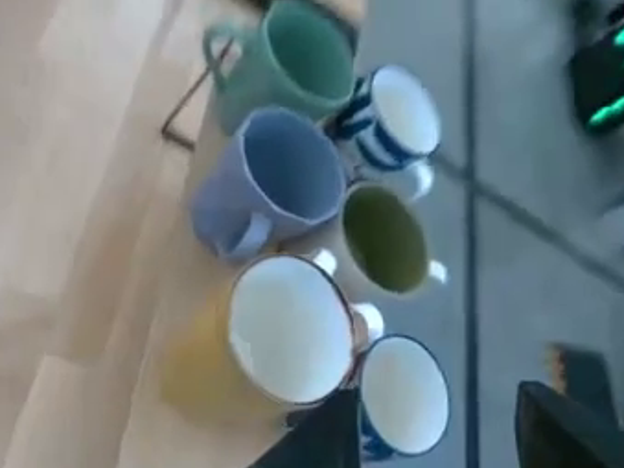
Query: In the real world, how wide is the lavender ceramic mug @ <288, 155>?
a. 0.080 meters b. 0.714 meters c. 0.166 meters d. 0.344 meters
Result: a. 0.080 meters
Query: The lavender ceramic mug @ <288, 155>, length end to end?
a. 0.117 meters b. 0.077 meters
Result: a. 0.117 meters
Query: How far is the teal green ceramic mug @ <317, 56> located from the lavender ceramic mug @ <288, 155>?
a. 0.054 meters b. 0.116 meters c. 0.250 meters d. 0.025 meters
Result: b. 0.116 meters
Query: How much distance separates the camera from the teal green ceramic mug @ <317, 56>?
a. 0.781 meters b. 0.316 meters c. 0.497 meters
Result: c. 0.497 meters
